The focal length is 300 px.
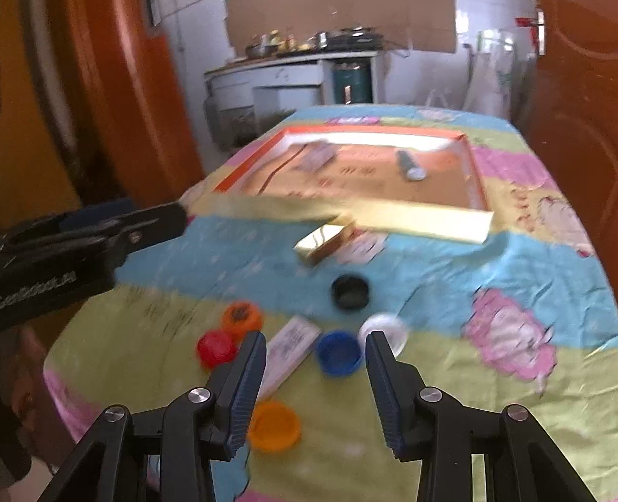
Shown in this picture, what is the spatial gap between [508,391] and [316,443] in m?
0.13

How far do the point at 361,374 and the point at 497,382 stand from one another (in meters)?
0.09

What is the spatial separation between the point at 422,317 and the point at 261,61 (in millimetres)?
1925

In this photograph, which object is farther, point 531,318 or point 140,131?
point 140,131

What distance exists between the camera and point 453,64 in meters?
1.59

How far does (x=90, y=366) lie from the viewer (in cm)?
19.7

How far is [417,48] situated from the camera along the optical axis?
162.1 centimetres

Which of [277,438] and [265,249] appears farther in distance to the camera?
[265,249]

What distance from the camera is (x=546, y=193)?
302mm

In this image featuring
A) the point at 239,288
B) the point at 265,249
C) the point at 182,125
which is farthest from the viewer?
the point at 182,125

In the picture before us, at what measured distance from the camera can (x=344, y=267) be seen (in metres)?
0.25

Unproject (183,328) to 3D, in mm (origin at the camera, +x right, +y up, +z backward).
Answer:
(-104, -63, -224)

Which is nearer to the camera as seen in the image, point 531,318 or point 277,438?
point 277,438

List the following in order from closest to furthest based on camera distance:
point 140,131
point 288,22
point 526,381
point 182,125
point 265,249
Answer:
point 526,381, point 265,249, point 140,131, point 182,125, point 288,22

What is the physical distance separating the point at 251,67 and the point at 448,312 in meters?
1.98

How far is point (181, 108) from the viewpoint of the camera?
14.83 inches

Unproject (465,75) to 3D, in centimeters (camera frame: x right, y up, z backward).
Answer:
(109.4, 126.0, -160.9)

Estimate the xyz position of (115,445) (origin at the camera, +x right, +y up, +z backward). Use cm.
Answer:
(-4.9, -4.7, -4.9)

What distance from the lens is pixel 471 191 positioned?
30.8cm

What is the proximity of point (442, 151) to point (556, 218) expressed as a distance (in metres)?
0.20

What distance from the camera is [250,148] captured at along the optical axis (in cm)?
51.4

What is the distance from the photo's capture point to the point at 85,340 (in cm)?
22.0

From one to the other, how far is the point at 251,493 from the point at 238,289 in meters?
0.17
